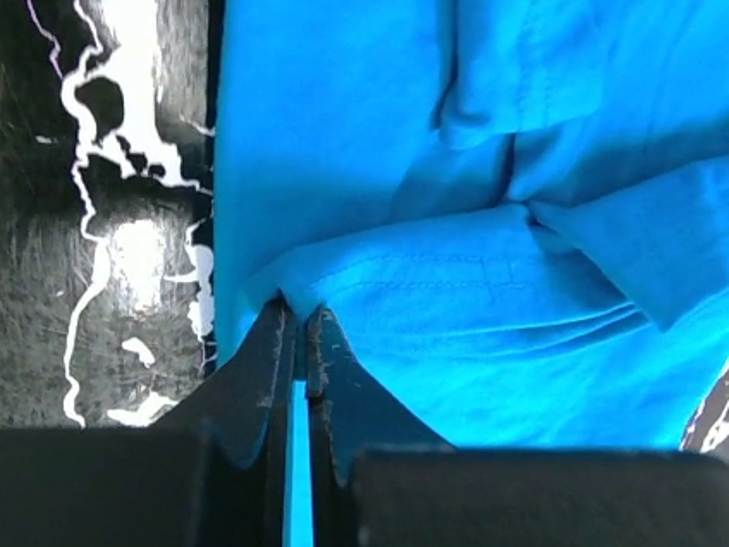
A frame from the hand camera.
### Let me know the depth of the surface at <523, 262>.
(a) 622 millimetres
(b) 189 millimetres
(c) 1127 millimetres
(d) 343 millimetres
b

### Along the viewing direction, how far away is the surface at <569, 344>?
(a) 492 millimetres
(b) 1077 millimetres
(c) 2358 millimetres
(d) 225 millimetres
d

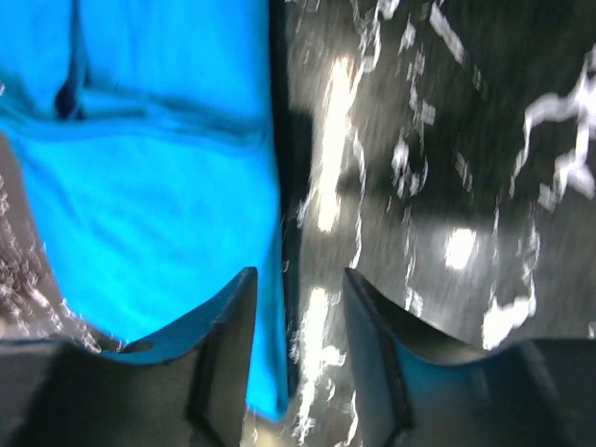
### Let me know the depth of the surface at <262, 363>.
(a) 224 millimetres
(b) 102 millimetres
a

### Along the viewing direction, how far away is the surface at <268, 435>?
(a) 150 millimetres
(b) 216 millimetres
(c) 104 millimetres
(d) 312 millimetres
d

